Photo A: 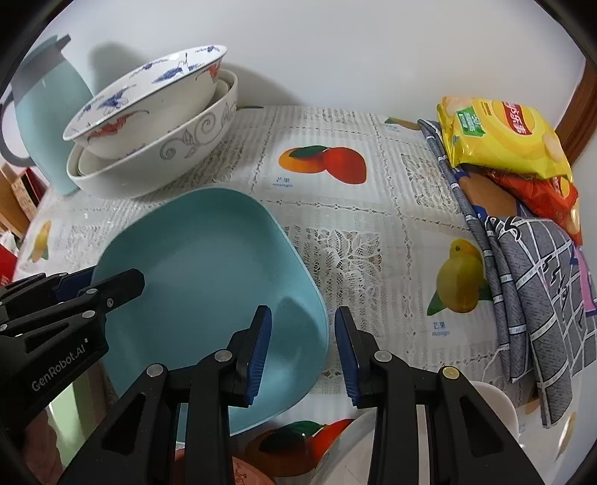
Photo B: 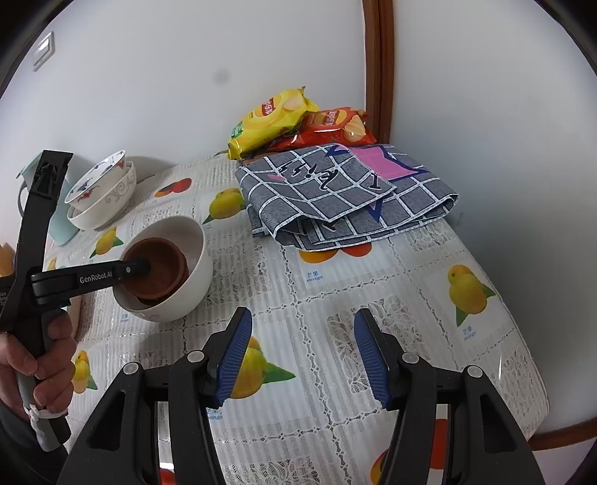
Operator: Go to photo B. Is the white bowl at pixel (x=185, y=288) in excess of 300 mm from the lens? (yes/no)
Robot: No.
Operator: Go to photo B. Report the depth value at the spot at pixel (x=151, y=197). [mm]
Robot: Approx. 381 mm.
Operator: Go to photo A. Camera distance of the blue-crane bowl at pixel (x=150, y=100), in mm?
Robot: Approx. 101 mm.
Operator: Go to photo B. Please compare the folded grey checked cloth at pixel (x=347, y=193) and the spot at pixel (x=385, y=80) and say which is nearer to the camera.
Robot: The folded grey checked cloth at pixel (x=347, y=193).
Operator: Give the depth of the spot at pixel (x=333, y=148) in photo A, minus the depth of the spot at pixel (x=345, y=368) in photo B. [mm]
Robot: 38 mm.
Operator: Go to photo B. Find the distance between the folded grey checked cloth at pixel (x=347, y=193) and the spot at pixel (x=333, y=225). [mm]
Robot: Approx. 55 mm.
